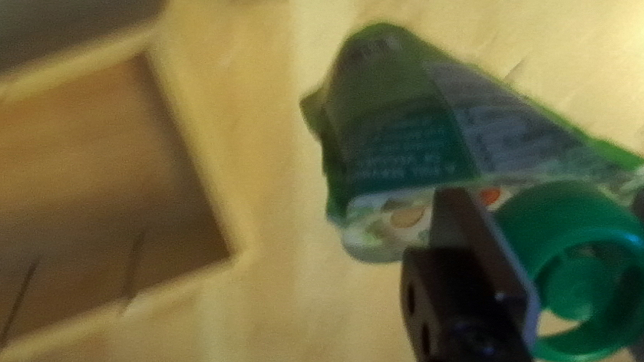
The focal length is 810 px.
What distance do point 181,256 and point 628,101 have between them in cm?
22.6

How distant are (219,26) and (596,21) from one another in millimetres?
171

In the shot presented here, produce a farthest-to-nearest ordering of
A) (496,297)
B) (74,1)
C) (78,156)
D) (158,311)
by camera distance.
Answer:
1. (158,311)
2. (78,156)
3. (74,1)
4. (496,297)

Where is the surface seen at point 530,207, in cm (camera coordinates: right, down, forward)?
(3.6, 0.5, 14.7)

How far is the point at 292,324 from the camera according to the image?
464mm

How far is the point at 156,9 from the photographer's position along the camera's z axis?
0.332 m

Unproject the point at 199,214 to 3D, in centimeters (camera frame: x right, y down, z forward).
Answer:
(-6.4, 1.7, 41.1)

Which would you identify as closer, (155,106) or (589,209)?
(589,209)

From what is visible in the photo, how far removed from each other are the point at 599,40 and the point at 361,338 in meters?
0.206

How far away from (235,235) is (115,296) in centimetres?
6.5

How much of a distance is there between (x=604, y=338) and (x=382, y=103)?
8.3 centimetres

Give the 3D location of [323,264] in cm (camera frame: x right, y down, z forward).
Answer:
(0.0, 4.6, 44.3)

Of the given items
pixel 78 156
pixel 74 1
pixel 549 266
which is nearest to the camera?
pixel 549 266

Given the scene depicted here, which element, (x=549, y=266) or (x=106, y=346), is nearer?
(x=549, y=266)

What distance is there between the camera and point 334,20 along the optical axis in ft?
1.225

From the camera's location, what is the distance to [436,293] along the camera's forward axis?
13.5 centimetres

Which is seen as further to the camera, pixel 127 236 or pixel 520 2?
pixel 127 236

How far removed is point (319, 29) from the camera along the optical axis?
37.5cm

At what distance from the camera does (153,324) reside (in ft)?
1.507

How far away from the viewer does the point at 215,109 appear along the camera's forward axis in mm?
392

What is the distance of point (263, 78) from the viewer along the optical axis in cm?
38.6

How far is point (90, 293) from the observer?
37.8 cm

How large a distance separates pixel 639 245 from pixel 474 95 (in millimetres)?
68
